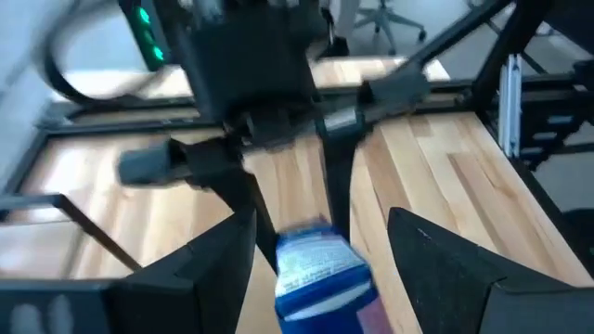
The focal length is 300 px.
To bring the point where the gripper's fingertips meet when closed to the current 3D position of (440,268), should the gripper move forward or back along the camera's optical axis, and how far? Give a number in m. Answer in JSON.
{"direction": "back", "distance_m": 0.035}

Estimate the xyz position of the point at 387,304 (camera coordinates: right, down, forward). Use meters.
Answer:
(0.100, 0.154, 0.340)

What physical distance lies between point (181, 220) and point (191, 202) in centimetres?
2.9

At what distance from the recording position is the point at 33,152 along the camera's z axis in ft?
1.50

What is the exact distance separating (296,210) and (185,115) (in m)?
0.26

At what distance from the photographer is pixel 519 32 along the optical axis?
42.8cm

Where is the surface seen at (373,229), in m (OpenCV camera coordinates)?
(0.099, 0.080, 0.398)

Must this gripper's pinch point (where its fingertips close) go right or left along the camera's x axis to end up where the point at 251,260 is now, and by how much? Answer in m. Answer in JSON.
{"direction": "left", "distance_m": 0.026}

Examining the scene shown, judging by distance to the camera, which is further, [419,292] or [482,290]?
[419,292]

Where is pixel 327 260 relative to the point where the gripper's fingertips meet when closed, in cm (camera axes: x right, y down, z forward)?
(0.2, 1.9, 1.5)

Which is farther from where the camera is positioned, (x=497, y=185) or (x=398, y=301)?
(x=497, y=185)

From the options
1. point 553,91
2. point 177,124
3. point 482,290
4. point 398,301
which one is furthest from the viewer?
point 553,91

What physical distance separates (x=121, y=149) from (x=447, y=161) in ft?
1.71

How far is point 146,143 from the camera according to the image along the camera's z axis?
490 millimetres

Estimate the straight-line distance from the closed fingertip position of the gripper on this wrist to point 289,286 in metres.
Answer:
0.03

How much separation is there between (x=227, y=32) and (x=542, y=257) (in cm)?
45.4

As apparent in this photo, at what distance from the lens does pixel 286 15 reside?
0.395 feet

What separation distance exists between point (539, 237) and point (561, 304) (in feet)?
1.48

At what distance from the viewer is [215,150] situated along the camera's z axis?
17.3 cm

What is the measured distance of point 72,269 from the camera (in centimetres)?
22.0

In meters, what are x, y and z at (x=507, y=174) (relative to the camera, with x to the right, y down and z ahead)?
(0.319, 0.008, 0.457)

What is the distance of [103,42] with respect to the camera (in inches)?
87.71

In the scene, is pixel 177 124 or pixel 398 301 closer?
pixel 398 301

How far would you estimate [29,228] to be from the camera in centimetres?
23.1

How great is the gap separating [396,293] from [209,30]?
33.9cm

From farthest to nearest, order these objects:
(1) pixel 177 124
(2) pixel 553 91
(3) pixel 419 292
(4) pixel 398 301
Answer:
(2) pixel 553 91, (1) pixel 177 124, (4) pixel 398 301, (3) pixel 419 292

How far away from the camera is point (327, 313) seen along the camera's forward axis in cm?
10.6
